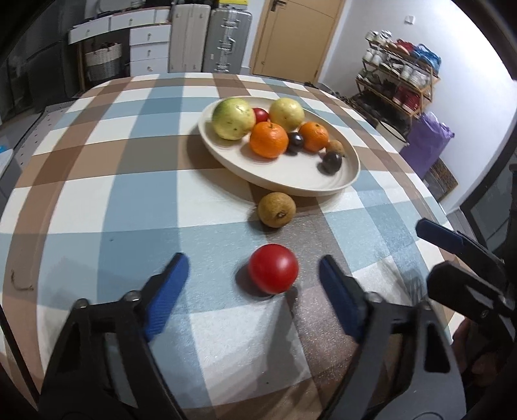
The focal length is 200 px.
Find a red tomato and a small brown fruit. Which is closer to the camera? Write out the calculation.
Red tomato: at (273, 266), depth: about 11.1 cm
Small brown fruit: at (277, 207), depth: about 14.4 cm
Depths: 11.1 < 14.4
Closer: red tomato
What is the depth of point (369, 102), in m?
1.398
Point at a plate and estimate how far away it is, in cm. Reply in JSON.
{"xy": [295, 175], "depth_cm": 20.7}
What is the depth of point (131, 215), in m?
0.139
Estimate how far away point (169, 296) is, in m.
0.079
